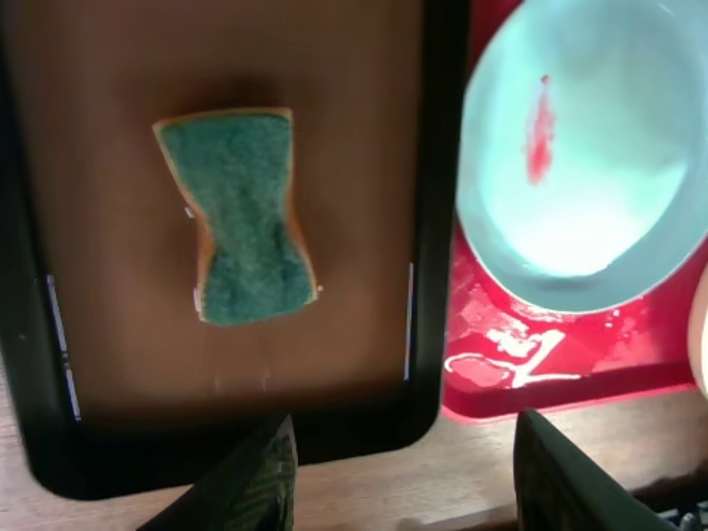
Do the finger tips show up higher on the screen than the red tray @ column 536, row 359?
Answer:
No.
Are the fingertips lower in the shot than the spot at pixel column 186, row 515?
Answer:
No.
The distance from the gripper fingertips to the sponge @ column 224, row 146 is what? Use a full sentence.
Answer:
The distance separating the sponge @ column 224, row 146 from the fingertips is 14.8 centimeters.
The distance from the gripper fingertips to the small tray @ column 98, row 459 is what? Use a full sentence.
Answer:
The distance separating the small tray @ column 98, row 459 from the fingertips is 21.9 centimeters.
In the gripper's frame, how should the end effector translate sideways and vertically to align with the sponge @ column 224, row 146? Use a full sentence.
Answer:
Aligning the claw with the sponge @ column 224, row 146 in the gripper's frame takes 7.4 centimeters left and 3.1 centimeters up.
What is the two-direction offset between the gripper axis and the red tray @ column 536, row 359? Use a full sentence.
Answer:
To center the red tray @ column 536, row 359 on the tool axis, the gripper moves 8.4 centimeters right and 12.1 centimeters down.
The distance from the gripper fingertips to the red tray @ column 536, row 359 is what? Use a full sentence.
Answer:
The distance separating the red tray @ column 536, row 359 from the fingertips is 23.8 centimeters.
